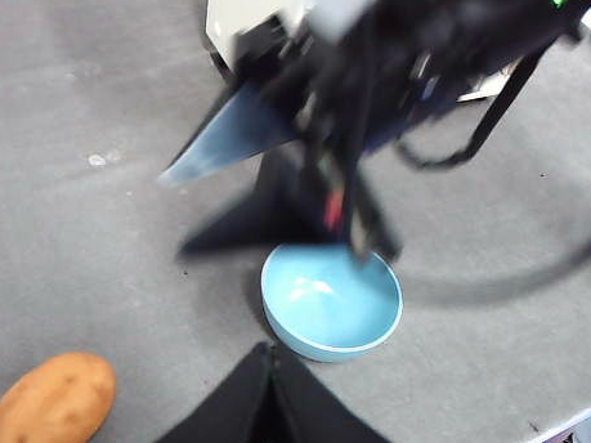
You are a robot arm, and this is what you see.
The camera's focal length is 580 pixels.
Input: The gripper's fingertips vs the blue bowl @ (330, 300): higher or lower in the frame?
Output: The gripper's fingertips are lower in the frame.
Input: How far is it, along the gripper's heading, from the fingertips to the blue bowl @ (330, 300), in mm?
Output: About 379 mm, forward only.
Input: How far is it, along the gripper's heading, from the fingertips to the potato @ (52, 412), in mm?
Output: About 216 mm, forward only.
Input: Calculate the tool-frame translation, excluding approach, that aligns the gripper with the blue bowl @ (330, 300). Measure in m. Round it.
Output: Move the gripper 0.05 m right and 0.17 m down.
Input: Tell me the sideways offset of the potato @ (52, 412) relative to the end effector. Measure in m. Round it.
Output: For the potato @ (52, 412): 0.14 m left.
